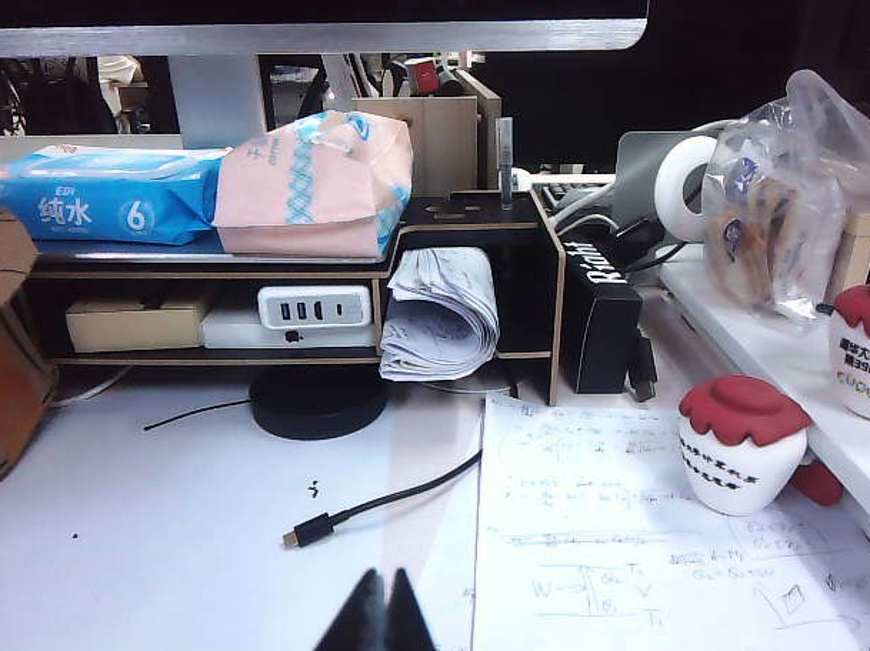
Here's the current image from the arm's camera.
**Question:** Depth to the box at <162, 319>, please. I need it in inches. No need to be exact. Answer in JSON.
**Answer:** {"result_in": 18}

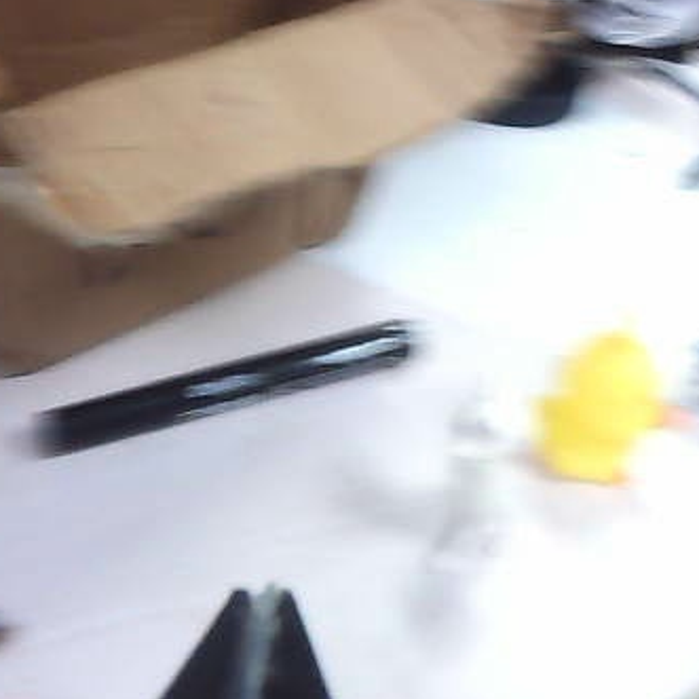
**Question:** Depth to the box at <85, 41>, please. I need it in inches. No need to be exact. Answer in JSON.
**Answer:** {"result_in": 15}

